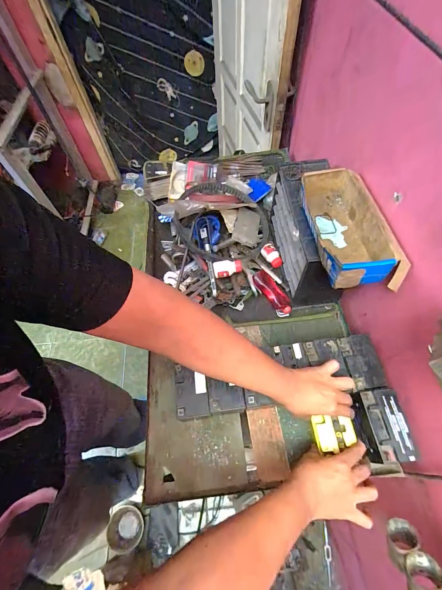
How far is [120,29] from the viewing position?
1.578 metres

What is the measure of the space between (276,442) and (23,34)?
1.871 meters

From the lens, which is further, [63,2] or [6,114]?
[6,114]

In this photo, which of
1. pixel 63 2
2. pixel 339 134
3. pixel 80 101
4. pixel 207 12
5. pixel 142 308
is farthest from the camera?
pixel 80 101

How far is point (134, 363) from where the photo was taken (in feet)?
4.629

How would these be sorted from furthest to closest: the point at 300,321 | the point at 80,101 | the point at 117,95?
the point at 117,95 → the point at 80,101 → the point at 300,321

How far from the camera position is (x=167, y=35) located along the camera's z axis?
5.489ft

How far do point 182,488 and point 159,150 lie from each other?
7.146 feet

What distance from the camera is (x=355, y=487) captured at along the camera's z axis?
0.434 meters

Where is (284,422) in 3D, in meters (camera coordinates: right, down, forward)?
(0.139, 0.277, 0.605)

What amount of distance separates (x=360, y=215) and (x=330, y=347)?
0.877ft

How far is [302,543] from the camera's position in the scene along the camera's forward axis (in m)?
1.088

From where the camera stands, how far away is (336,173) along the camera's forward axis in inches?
22.60

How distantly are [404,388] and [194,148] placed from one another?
6.617 feet

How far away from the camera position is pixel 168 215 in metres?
0.789

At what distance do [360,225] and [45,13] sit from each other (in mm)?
1665

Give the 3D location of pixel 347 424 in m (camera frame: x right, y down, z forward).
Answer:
(0.237, 0.240, 0.517)

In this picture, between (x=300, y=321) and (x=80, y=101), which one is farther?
(x=80, y=101)

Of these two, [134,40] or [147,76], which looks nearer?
[134,40]

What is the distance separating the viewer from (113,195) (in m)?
2.025

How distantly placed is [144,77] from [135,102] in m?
0.158

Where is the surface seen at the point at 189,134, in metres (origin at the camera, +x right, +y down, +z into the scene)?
(-0.223, -1.134, 1.968)

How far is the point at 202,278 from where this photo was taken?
0.735 m
